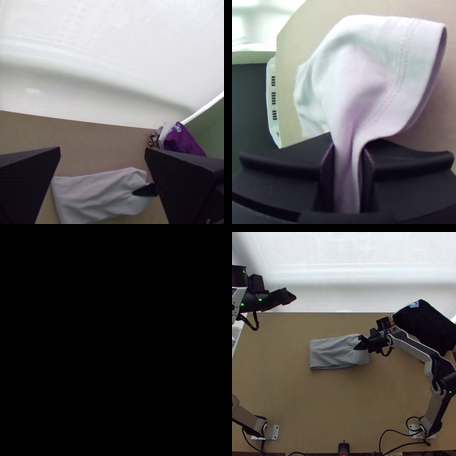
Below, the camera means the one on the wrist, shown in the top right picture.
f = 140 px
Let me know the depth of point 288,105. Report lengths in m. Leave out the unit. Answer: 0.501
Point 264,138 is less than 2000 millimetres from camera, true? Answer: Yes
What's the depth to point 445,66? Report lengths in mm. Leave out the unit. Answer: 106
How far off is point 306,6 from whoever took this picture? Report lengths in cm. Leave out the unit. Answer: 31.5
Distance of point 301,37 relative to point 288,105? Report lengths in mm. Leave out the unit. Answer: 252
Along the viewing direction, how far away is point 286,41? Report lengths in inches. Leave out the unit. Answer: 18.3
